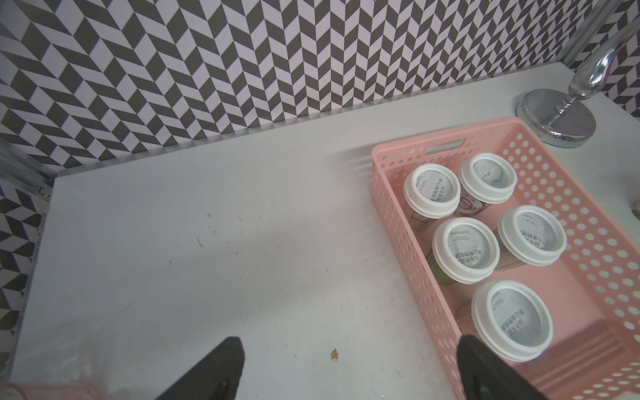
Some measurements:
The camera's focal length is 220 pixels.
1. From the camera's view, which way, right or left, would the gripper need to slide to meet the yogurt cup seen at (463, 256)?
Right.
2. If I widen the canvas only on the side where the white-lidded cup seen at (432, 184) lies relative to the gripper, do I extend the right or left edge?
Right.
